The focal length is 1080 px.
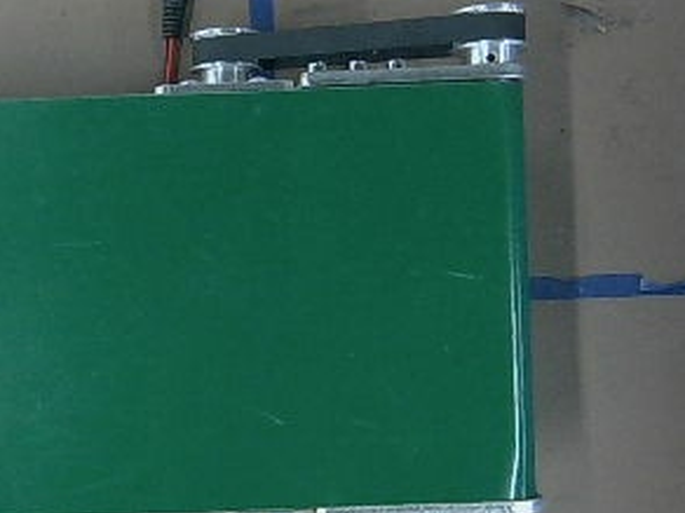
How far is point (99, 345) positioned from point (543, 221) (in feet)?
0.638

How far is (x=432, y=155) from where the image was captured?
15.29 inches

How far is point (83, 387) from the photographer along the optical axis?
375mm

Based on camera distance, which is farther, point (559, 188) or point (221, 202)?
point (559, 188)

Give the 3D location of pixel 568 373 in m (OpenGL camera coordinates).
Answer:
(0.094, -0.049, -0.463)

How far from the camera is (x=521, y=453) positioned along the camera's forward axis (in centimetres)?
39.0

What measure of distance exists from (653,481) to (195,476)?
203mm

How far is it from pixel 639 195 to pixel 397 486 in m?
0.170

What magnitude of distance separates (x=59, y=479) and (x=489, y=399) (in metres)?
0.154

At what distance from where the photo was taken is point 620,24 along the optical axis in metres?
0.465

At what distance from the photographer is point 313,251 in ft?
1.260

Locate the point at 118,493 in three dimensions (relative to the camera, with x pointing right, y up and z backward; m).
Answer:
(-0.079, -0.083, -0.374)

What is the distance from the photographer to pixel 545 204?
462 mm

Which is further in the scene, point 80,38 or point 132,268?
point 80,38

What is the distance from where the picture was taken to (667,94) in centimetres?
46.7

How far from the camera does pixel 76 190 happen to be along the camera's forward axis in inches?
14.79

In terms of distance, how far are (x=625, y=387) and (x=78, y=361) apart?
230mm

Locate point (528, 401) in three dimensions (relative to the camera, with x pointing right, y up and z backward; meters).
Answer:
(0.066, -0.052, -0.393)

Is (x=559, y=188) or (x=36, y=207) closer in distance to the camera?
(x=36, y=207)

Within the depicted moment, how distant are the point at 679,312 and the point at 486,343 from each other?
0.118m

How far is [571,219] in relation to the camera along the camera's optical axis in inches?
18.23
